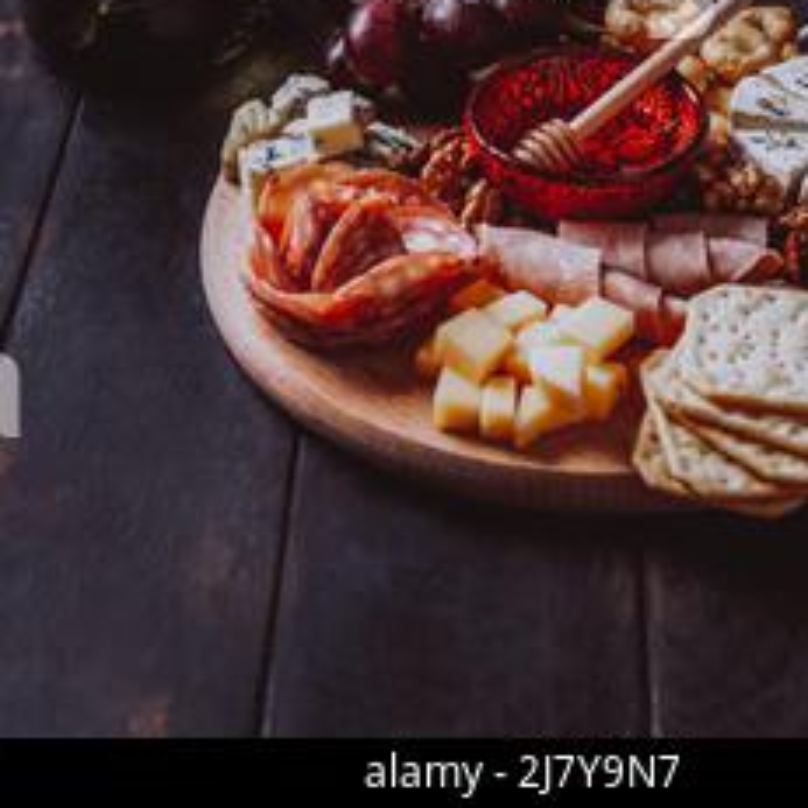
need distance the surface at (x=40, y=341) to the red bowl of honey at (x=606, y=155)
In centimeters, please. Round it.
22 cm
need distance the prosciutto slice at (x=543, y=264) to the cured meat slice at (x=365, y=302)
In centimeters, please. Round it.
7 cm
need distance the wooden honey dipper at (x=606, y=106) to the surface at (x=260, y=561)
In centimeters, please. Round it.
23 cm
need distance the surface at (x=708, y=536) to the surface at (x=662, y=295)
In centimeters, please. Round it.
10 cm
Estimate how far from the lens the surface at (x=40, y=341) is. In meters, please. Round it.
1.20 m
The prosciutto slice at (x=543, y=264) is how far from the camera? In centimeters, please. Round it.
119 cm
